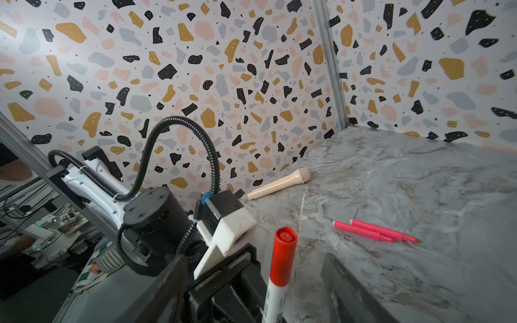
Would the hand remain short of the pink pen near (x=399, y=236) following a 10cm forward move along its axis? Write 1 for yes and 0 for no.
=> 1
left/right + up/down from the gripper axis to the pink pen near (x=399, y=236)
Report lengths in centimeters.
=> right by 28.4; down by 19.7
